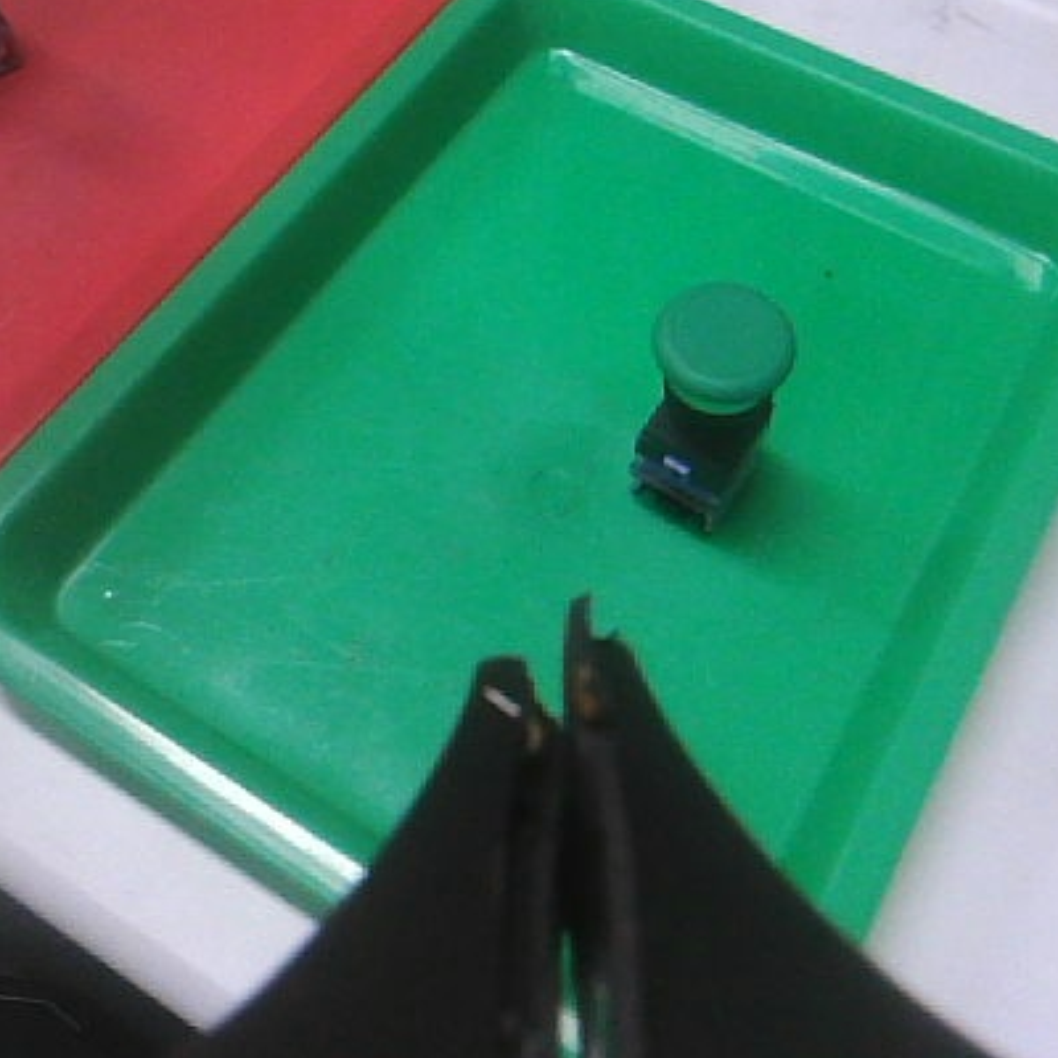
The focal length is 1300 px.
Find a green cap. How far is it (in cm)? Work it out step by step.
Position in the image: (720, 337)
Endpoints: (675, 298), (770, 393)
Size in the image = √((770 − 675)² + (393 − 298)²) = 134 px
Physical size ≈ 3.7 cm
Depth = focal length × physical size / size in the image = 1300 × 3.7 / 134 = 35.9 cm
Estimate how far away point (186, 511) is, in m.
0.393
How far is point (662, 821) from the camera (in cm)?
8.3
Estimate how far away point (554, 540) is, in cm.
39.2
